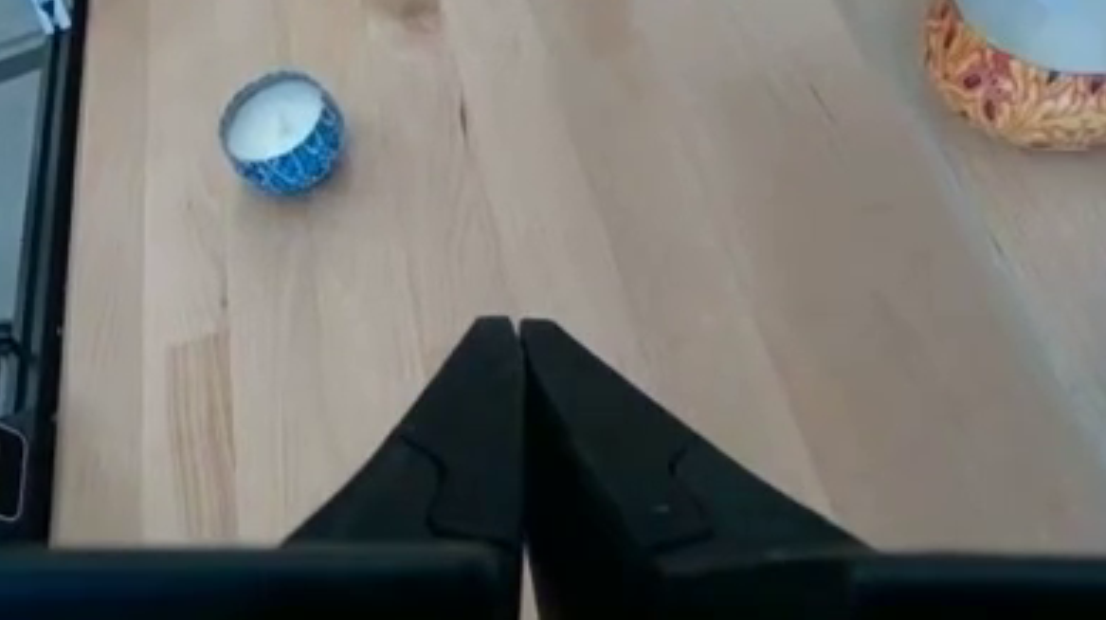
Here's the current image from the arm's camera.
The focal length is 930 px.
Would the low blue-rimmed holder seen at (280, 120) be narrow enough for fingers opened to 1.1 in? no
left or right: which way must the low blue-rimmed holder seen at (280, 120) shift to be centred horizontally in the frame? right
